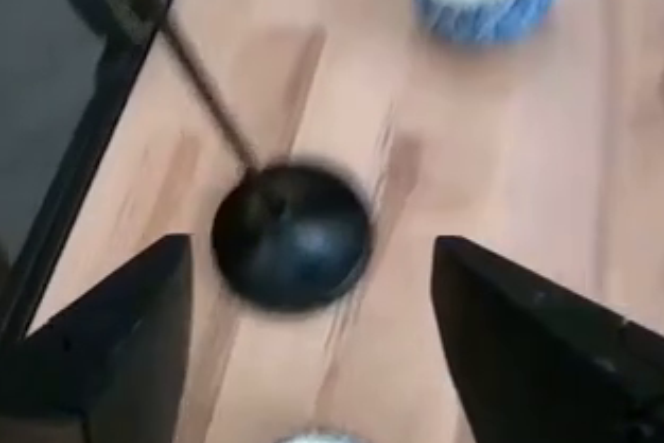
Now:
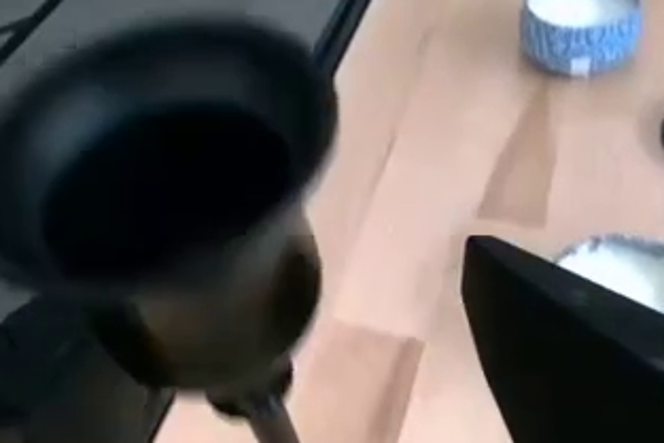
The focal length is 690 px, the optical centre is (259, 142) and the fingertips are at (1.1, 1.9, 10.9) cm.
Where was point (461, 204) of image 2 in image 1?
out of view
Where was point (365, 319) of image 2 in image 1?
[276, 16]
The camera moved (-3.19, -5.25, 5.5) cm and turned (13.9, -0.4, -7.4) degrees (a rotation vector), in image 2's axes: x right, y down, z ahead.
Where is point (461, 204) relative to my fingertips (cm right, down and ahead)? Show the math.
In image 1: out of view, so can't triangulate
Estimated depth ≈ 33.5 cm
Right of the camera = (x − centre x) × depth / focal length = (461 − 259) × 33.5 / 690 = 9.8 cm
Down from the camera = (y − centre y) × depth / focal length = (204 − 142) × 33.5 / 690 = 3.0 cm
Offset = (right, down, depth) − fingertips = (9.8, 3.0, 33.5) − (1.1, 1.9, 10.9) = (8.7, 1.1, 22.6) cm
Between the fingers? no
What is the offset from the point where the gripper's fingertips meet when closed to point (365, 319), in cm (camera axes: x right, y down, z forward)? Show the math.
In image 1: (276, 16)
Lens distortion: small
With the camera's turn undone = (276, 16) rotated by (-13.9, 0.4, 7.4) degrees = (286, 188)
Disparity in y = 188 − 319 = -131 px
Pixels from centre = 188 − 142 = 46 px
Depth = (focal length × move down − pixels from centre × move ahead) / disparity = (690 × (-5.25) − 46 × 5.5) / (-131) = (-3622.5 − 253) / (-131) = -3875.5 / (-131) = 29.6 cm
Right of the camera = (x − centre x) × depth / focal length = (365 − 259) × 29.6 / 690 = 4.5 cm
Down from the camera = (y − centre y) × depth / focal length = (319 − 142) × 29.6 / 690 = 7.6 cm
Offset = (right, down, depth) − fingertips = (4.5, 7.6, 29.6) − (1.1, 1.9, 10.9) = (3.4, 5.7, 18.7) cm
Between the fingers? no
